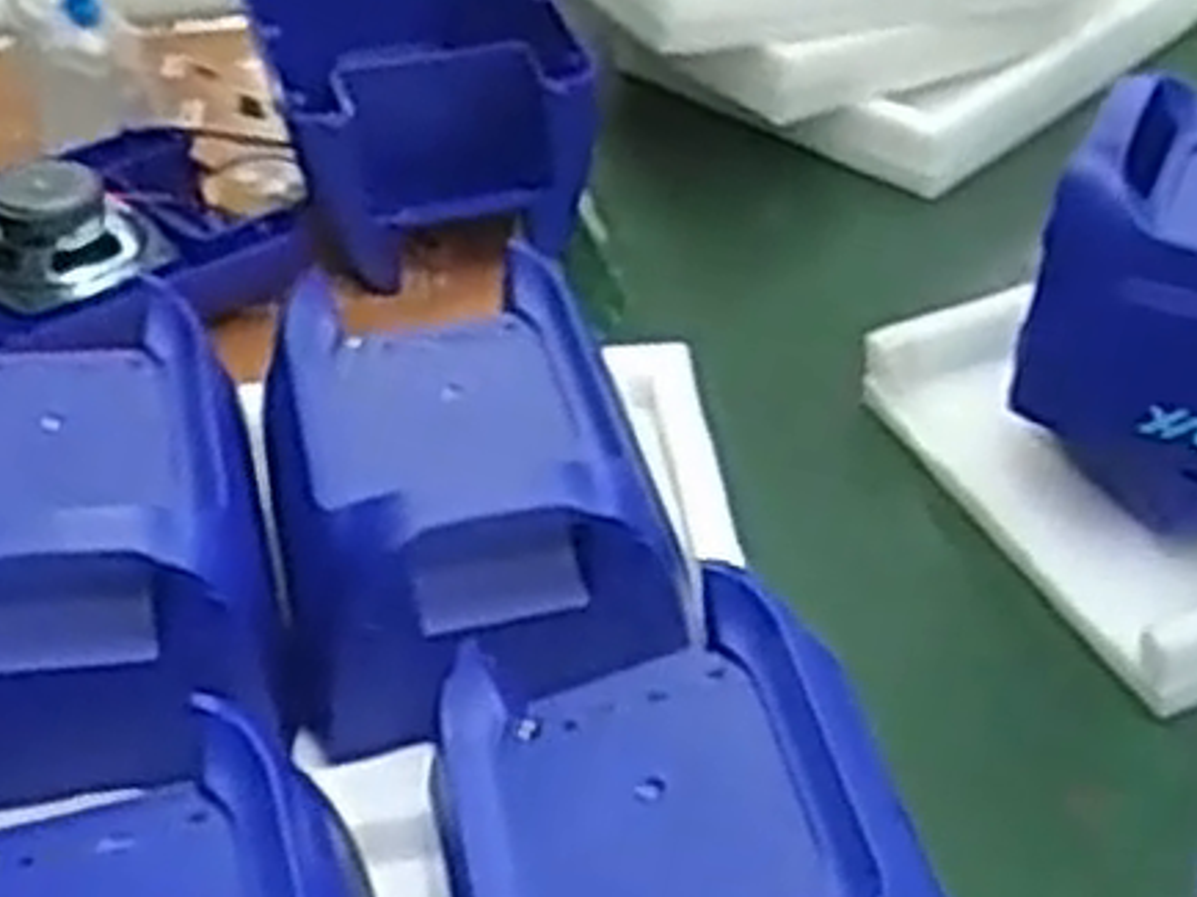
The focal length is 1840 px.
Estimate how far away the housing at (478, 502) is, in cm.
82.0
